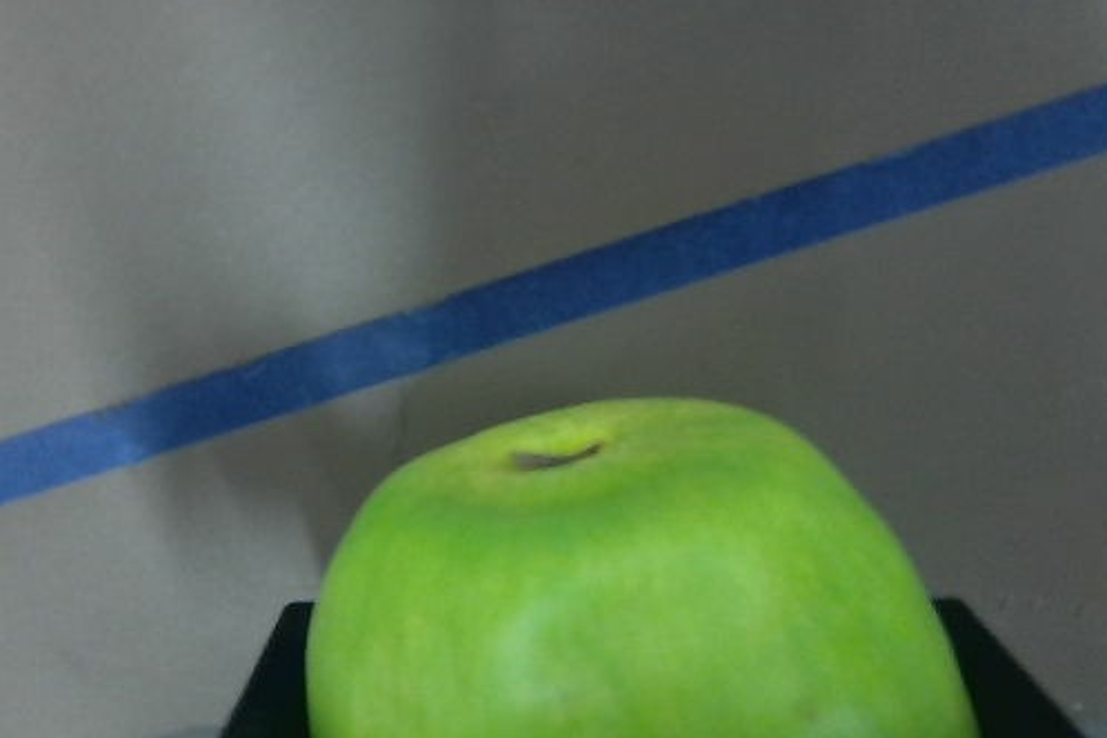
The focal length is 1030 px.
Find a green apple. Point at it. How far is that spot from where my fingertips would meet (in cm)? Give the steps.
Where the fingertips would meet: at (619, 630), depth ~ 16.0 cm
Green apple: at (625, 592), depth ~ 12.0 cm
Ahead = object depth - fingertip depth = 12.0 - 16.0 = -4.0 cm
Right of the fingertips ~ -0.2 cm
Down from the fingertips ~ -1.9 cm
Total distance = sqrt(ahead**2 + right**2 + down**2) = sqrt((-4.0)**2 + (-0.2)**2 + (-1.9)**2) = 4.4 cm
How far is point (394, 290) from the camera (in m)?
0.162
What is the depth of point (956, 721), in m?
0.122
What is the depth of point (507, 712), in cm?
11.5
